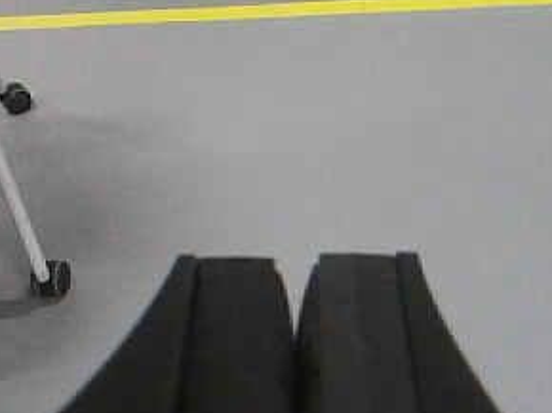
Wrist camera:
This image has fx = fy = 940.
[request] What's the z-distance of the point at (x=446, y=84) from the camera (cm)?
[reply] 161.1cm
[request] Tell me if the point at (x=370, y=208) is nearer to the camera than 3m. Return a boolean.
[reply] true
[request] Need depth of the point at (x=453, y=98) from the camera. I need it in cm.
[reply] 158.0cm
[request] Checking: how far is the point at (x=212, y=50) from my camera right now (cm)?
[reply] 178.7cm
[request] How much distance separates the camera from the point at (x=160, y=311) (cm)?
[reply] 11.4cm
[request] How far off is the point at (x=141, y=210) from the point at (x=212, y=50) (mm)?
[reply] 451mm
